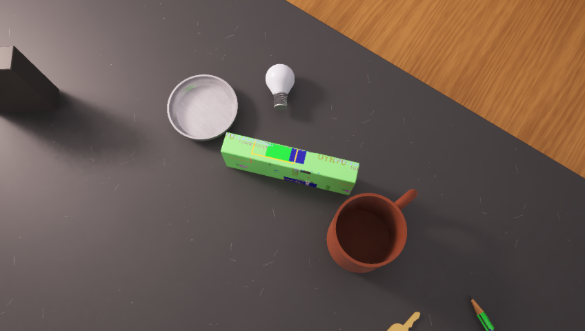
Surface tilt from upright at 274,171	0 degrees
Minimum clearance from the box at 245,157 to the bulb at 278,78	56 millimeters
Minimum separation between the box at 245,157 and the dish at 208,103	17 millimeters
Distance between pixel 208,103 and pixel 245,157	113 millimeters
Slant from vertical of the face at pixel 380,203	0 degrees
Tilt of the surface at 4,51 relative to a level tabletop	0 degrees
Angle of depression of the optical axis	73 degrees
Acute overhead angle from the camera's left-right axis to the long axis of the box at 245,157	14 degrees
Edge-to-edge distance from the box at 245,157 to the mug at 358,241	16 millimeters
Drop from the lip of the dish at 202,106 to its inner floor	14 millimeters
